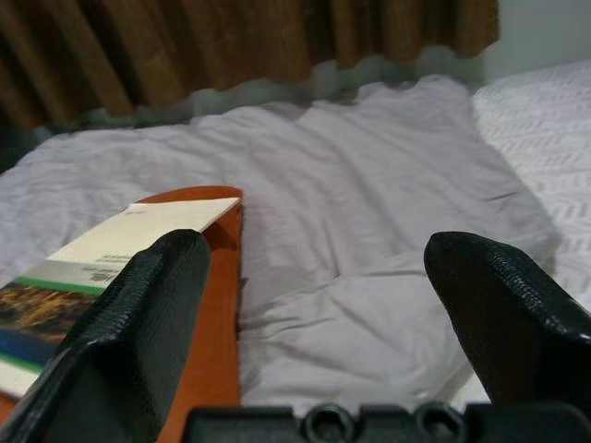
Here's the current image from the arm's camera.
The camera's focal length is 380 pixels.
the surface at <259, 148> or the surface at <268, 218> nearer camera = The surface at <268, 218>.
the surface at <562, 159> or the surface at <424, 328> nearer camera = The surface at <424, 328>.
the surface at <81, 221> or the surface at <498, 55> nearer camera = The surface at <81, 221>.
